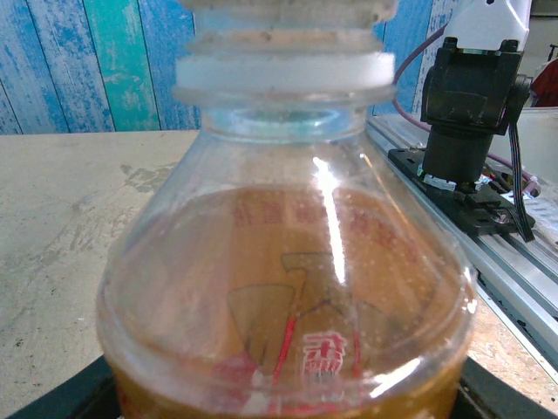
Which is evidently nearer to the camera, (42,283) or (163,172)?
(42,283)

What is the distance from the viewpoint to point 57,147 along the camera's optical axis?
1.626 ft

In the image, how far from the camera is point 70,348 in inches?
7.98

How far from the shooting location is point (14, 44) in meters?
0.534

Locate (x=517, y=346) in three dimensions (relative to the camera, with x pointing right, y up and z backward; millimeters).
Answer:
(147, -84, -209)

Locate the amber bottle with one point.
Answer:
[288, 305]

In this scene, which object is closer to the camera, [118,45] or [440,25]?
[118,45]

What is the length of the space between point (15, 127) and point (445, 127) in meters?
0.689

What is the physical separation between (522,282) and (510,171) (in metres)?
0.226

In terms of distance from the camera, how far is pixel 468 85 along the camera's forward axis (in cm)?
30.8

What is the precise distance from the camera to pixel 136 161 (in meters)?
0.454

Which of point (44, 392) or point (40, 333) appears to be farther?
point (40, 333)

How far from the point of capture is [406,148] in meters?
0.483

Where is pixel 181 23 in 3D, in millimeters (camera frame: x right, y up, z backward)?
(-159, 300, -543)

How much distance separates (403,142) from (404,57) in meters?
0.195

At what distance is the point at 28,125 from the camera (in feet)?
1.960

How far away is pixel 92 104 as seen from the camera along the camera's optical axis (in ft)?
1.939

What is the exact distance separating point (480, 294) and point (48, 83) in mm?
685
